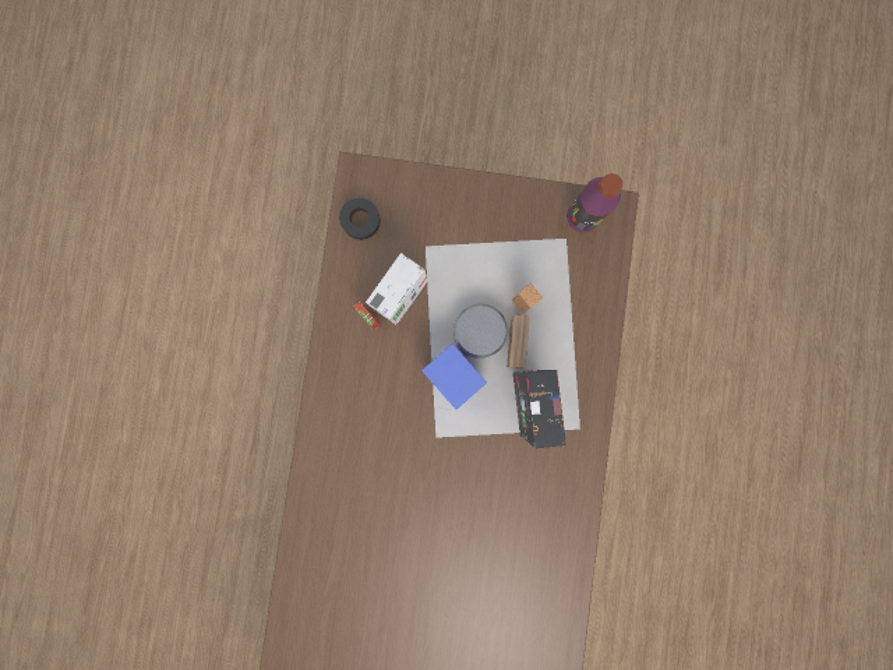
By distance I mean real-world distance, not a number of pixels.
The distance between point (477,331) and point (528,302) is 9.5 cm.
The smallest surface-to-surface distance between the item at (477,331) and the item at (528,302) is 3.1 cm.
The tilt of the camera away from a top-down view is 4°.
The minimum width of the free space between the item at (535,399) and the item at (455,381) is 4.8 cm.
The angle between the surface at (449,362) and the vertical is 90°.
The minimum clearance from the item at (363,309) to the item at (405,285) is 0.8 cm.
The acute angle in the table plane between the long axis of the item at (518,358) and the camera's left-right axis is 84°.
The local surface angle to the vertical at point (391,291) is 90°.
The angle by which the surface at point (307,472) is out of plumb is 90°.
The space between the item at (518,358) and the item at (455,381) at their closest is 4.4 cm.
